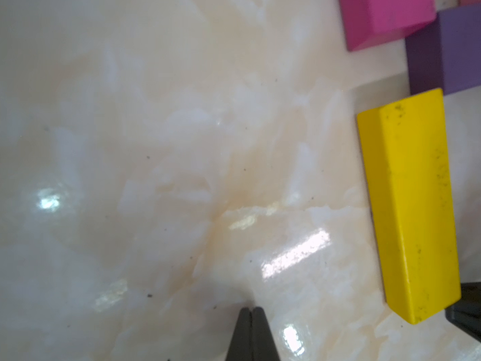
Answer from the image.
Tell me how long the yellow block at (403, 142) is, end to end. Roughly is fine.
9 cm.
From the camera, how far is the magenta block at (381, 19)? Roughly is fine.
8 cm.
